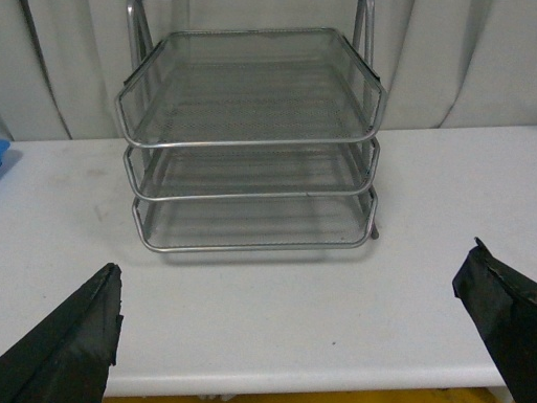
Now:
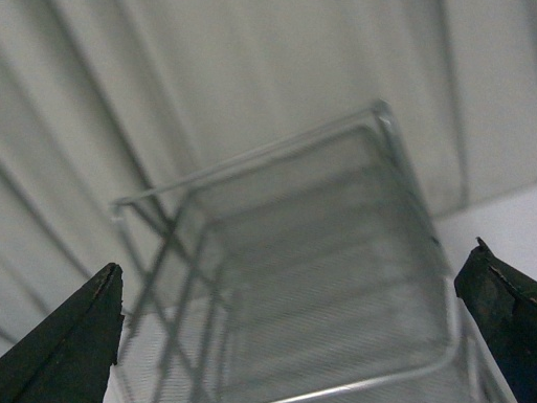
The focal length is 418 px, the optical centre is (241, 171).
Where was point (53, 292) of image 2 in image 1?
[5, 87]
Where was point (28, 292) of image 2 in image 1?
out of view
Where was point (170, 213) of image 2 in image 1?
[150, 43]
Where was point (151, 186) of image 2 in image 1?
[141, 13]
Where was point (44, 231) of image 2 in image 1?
[21, 21]
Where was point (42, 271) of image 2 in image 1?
[2, 61]
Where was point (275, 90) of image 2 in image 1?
out of view
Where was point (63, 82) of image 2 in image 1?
out of view
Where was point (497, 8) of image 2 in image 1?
out of view
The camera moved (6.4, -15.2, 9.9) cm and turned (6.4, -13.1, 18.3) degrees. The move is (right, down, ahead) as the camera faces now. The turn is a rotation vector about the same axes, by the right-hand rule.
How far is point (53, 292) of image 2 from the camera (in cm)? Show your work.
Match in image 1: (5, 87)
Lens distortion: small
With the camera's turn undone = (5, 87) rotated by (-6.4, 13.1, -18.3) degrees = (113, 196)
Disparity in y = 196 − 292 = -96 px
Pixels from centre = 196 − 171 = 25 px
Depth = (focal length × move down − pixels from centre × move ahead) / disparity = (418 × (-15.2) − 25 × 9.9) / (-96) = (-6353.6 − 247.5) / (-96) = -6601.1 / (-96) = 68.8 cm
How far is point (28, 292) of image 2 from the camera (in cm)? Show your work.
Match in image 1: out of view, so can't triangulate
Depth by eye ≈ 67.7 cm
